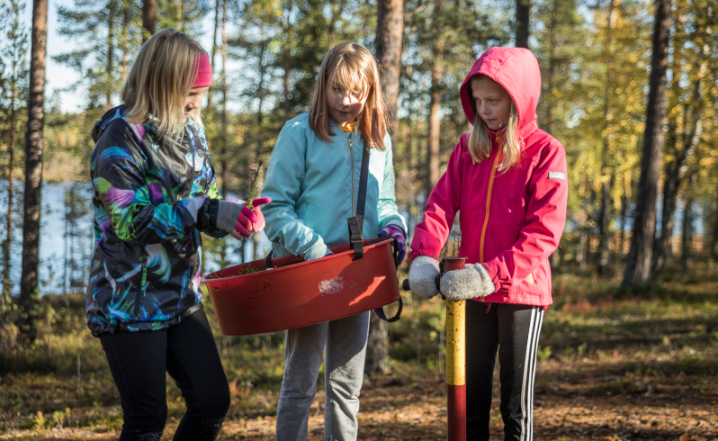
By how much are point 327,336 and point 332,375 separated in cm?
18

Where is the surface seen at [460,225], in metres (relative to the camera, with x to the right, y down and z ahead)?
(0.47, 0.02, 2.29)

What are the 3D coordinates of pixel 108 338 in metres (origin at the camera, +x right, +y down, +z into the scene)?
(-0.90, 0.42, 1.75)

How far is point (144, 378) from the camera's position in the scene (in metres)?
1.76

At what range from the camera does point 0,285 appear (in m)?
7.45

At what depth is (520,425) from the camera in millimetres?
2076

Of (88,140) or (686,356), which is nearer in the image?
(686,356)

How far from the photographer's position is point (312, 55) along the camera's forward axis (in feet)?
40.8

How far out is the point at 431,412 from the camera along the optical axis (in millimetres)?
4059

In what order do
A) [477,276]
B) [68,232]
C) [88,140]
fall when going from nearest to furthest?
[477,276]
[88,140]
[68,232]

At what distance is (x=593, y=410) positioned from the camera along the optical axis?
378 centimetres

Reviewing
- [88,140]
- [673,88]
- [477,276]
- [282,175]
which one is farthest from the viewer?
[88,140]

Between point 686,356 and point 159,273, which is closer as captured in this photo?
point 159,273

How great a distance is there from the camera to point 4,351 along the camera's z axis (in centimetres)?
608

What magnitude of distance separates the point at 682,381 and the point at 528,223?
3432 mm

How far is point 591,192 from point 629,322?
16.9 meters

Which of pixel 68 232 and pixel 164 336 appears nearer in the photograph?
pixel 164 336

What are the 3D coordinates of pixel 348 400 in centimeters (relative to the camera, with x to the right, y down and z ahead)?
(-5, 84, 227)

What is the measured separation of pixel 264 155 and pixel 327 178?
48.2ft

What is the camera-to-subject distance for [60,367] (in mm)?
6293

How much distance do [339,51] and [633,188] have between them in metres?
26.0

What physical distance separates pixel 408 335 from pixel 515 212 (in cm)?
650

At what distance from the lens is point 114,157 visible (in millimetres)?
1702
